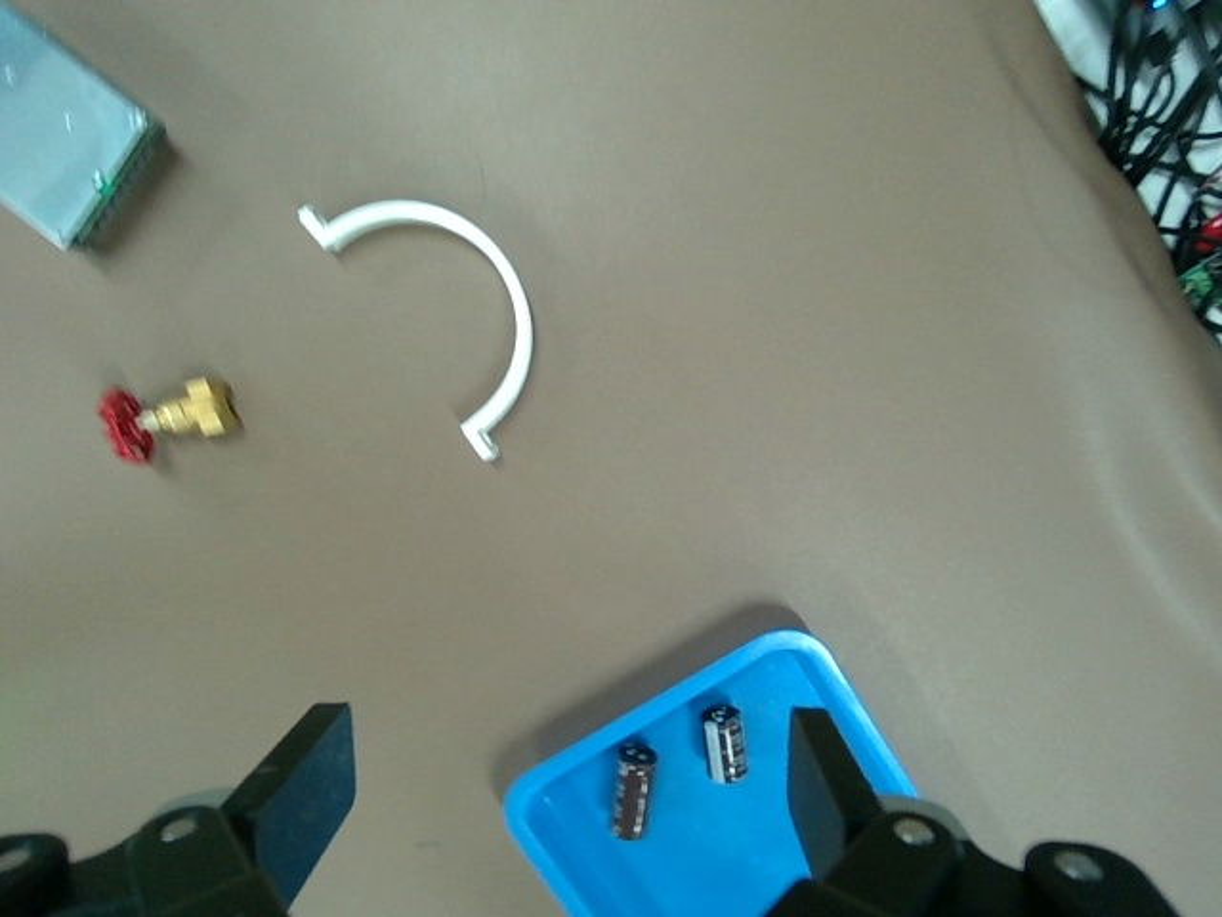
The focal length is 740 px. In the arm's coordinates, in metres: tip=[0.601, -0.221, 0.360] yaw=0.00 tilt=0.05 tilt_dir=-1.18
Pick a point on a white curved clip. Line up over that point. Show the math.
White curved clip: pixel (333, 234)
Going straight down, the gripper lands at: (594, 488)
Error right in the image ~ -0.164 m
Error up in the image ~ 0.173 m
Image right, in the arm's axes = (cos(yaw), sin(yaw)) = (cos(0.00), sin(0.00)) = (1.000, 0.000)
Image up, in the arm's axes = (-sin(yaw), cos(yaw)) = (0.000, 1.000)
Move = error right * image right + error up * image up = -0.164 * (1.000, 0.000) + 0.173 * (0.000, 1.000) = (-0.164, 0.173) m
Goal = tip + move = (0.601, -0.221) + (-0.164, 0.173) = (0.437, -0.048) m
Distance to move = sqrt((-0.164)**2 + 0.173**2) = 0.238 m
Lined up before the move (within 0.02 m)? 0.238 >= 0.02, so no
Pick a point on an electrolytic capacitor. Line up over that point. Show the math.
Electrolytic capacitor: pixel (722, 721)
Going straight down, the gripper lands at: (594, 488)
Error right in the image ~ 0.089 m
Error up in the image ~ -0.169 m
Image right, in the arm's axes = (cos(yaw), sin(yaw)) = (cos(0.00), sin(0.00)) = (1.000, 0.000)
Image up, in the arm's axes = (-sin(yaw), cos(yaw)) = (0.000, 1.000)
Move = error right * image right + error up * image up = 0.089 * (1.000, 0.000) + (-0.169) * (0.000, 1.000) = (0.089, -0.169) m
Goal = tip + move = (0.601, -0.221) + (0.089, -0.169) = (0.690, -0.390) m
Distance to move = sqrt(0.089**2 + (-0.169)**2) = 0.191 m
Lined up before the move (within 0.02 m)? 0.191 >= 0.02, so no
